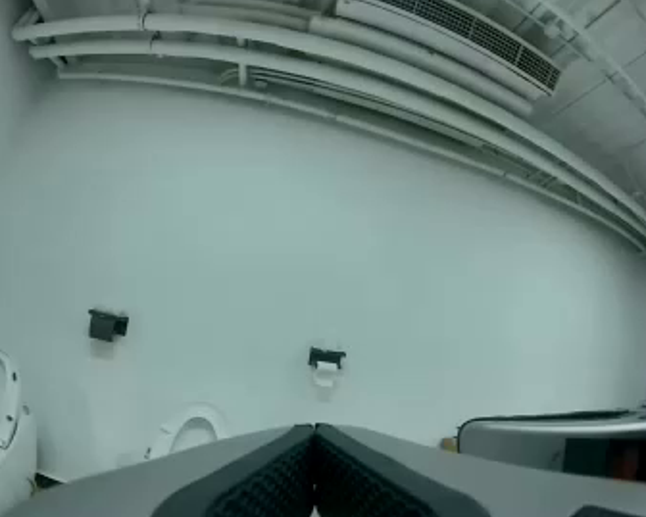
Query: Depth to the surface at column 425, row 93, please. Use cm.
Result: 155
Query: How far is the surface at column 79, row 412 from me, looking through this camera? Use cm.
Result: 110
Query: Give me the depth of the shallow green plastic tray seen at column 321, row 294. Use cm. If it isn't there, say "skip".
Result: skip
